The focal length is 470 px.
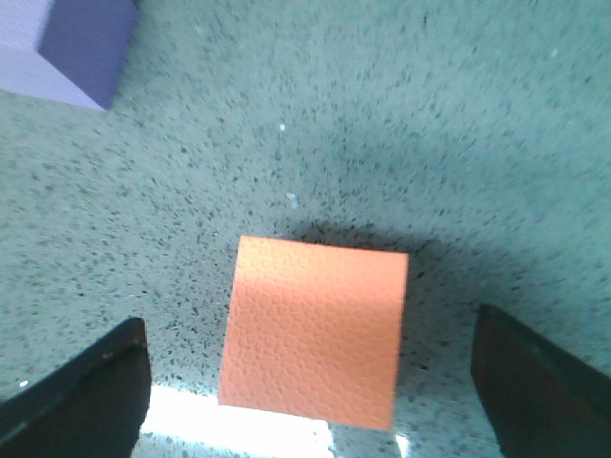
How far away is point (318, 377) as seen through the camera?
157mm

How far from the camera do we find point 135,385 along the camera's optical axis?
0.104 metres

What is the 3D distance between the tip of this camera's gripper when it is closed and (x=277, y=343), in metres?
0.046

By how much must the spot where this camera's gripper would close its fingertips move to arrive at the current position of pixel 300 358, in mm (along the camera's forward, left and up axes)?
(42, 4, -15)

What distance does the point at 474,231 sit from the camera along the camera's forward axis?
0.221 metres

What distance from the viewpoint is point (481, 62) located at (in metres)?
0.236

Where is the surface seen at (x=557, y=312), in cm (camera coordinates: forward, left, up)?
(21.2, -11.4, -4.2)

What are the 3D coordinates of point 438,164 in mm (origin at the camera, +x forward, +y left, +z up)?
(229, -66, 26)

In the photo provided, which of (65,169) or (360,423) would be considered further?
(65,169)

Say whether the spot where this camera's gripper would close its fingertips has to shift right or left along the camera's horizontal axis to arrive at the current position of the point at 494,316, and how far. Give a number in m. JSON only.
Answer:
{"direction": "right", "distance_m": 0.040}

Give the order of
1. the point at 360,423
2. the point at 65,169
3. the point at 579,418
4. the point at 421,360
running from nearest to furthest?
the point at 579,418, the point at 360,423, the point at 421,360, the point at 65,169

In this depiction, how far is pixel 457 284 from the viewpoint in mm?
217

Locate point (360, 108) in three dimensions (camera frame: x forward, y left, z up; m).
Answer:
(0.237, -0.029, 0.055)

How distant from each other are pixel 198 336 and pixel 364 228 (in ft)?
0.309

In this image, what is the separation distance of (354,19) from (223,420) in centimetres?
20.8

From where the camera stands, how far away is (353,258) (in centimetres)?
16.3

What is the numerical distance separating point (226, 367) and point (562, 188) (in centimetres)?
17.2

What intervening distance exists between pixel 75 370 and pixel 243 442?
145 mm

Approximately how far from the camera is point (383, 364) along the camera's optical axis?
0.156 meters

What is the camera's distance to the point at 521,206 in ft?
0.727

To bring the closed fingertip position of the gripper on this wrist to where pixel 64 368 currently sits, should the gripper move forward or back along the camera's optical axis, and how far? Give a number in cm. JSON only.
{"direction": "back", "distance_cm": 2.7}

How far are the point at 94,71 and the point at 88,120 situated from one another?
31 millimetres

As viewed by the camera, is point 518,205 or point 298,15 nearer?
point 518,205

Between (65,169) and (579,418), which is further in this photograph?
(65,169)

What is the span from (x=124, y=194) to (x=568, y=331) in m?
0.219

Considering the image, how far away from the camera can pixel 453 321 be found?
8.44 inches

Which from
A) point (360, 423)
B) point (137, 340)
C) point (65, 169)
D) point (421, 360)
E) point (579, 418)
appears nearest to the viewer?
point (579, 418)
